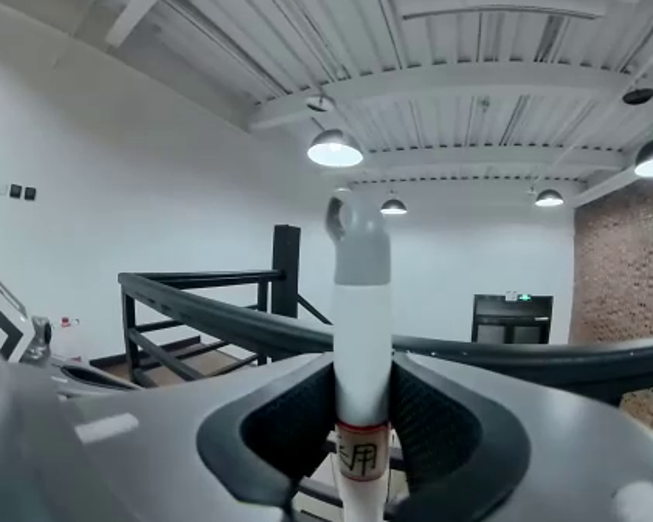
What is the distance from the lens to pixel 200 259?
2.537 metres

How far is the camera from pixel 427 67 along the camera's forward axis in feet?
5.512

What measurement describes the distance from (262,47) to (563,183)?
6.353 m

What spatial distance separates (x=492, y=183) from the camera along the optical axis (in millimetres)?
4378

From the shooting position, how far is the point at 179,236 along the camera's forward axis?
227.8cm

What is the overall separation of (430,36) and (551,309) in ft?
19.781

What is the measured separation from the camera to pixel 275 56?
187.2 centimetres

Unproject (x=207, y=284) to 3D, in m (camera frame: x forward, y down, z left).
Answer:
(1.198, 0.126, 0.623)

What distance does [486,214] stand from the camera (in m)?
4.492

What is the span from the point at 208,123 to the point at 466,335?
6.129 metres

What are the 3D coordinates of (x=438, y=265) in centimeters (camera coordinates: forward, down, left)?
(501.8, 13.9, -256.5)

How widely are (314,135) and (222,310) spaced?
3.627 metres

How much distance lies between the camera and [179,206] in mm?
2230

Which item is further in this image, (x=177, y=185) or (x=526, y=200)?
(x=526, y=200)

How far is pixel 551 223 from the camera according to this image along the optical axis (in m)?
3.810

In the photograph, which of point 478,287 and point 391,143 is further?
point 478,287

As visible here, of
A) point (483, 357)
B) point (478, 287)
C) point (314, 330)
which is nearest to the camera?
point (483, 357)

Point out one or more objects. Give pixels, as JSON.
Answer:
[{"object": "handle", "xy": [362, 313]}]
